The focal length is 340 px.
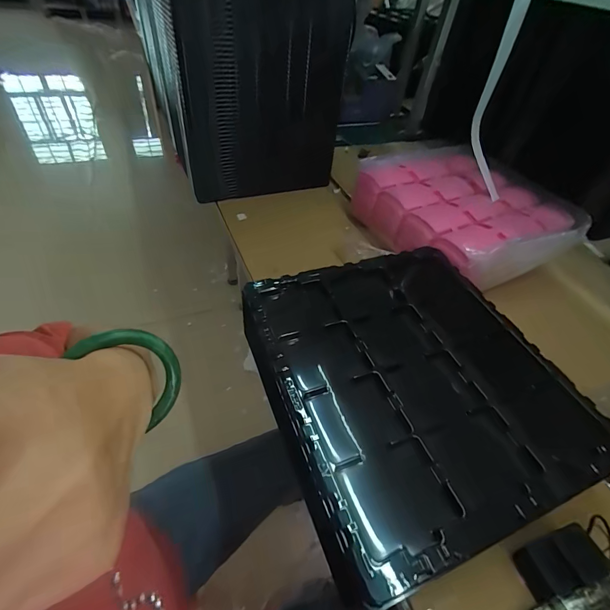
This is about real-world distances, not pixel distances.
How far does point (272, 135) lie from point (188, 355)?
0.863 meters

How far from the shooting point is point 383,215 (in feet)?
2.243

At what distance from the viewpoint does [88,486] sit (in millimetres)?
109

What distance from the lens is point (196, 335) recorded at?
1.395m

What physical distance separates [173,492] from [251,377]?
72.8cm

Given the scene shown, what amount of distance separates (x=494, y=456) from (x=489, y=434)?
0.076 ft

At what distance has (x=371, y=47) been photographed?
1.147 meters

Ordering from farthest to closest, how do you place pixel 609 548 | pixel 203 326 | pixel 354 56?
pixel 203 326, pixel 354 56, pixel 609 548

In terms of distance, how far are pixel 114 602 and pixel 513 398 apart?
1.374 feet

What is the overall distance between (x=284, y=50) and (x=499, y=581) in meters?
0.808

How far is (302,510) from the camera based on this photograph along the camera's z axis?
84.6 cm

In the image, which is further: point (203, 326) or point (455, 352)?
point (203, 326)

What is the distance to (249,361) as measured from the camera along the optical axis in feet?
4.375

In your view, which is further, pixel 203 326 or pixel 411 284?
pixel 203 326

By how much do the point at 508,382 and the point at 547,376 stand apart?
0.050 m

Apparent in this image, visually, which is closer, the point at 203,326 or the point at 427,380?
the point at 427,380

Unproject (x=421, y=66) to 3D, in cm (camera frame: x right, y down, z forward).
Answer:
(35.7, -72.9, 104.9)

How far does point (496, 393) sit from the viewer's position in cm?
40.8

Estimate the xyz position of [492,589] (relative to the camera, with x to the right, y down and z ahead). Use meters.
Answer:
(0.195, 0.296, 0.358)

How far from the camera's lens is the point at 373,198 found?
69.6 cm

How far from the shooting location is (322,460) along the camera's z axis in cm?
33.2

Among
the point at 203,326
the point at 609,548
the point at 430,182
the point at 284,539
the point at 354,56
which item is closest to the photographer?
the point at 609,548

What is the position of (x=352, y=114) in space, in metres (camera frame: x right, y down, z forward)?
(0.166, -0.662, 1.199)
